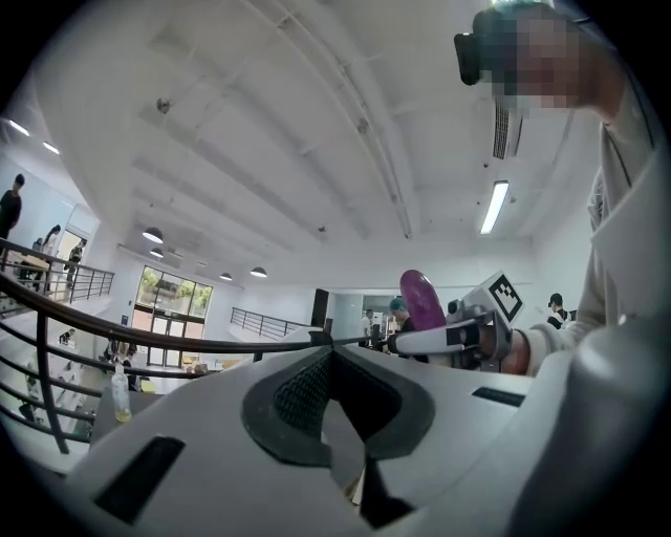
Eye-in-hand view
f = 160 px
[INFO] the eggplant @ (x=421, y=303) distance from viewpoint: 19.1 cm.
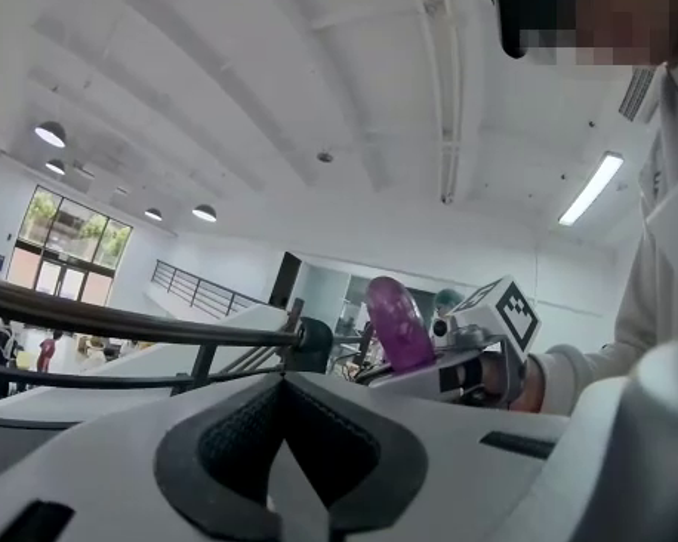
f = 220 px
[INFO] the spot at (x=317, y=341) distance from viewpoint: 122.0 cm.
